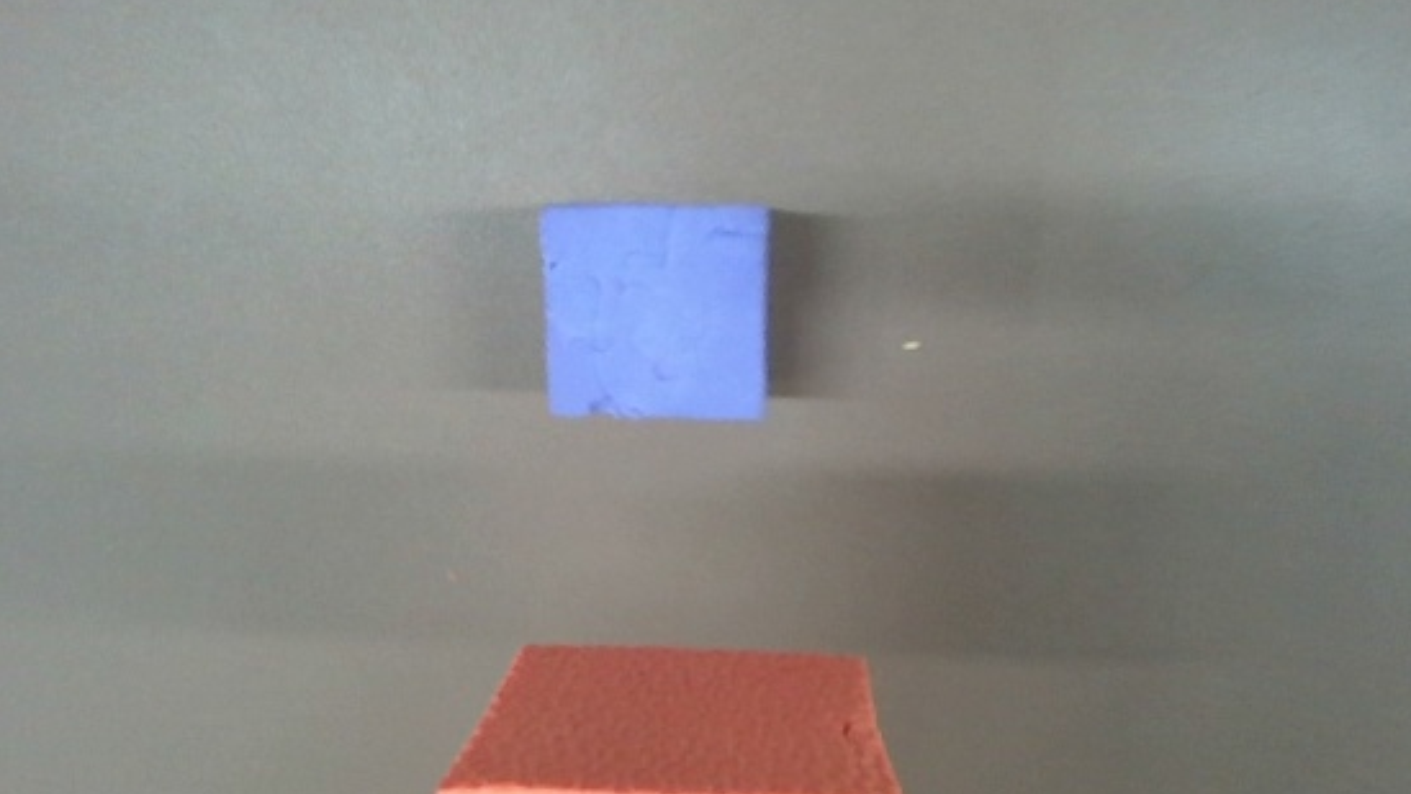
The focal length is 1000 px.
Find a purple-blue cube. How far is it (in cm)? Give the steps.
Pixel: (654, 289)
Opposite edges: (546, 310), (764, 310)
Apparent size = 764 - 546 = 218 px
Real size ~ 5.9 cm
Distance = focal length * real size / apparent size = 1000 * 5.9 / 218 = 27.1 cm
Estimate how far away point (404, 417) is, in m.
0.341
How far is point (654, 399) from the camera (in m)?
0.278
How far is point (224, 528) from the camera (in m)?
0.353
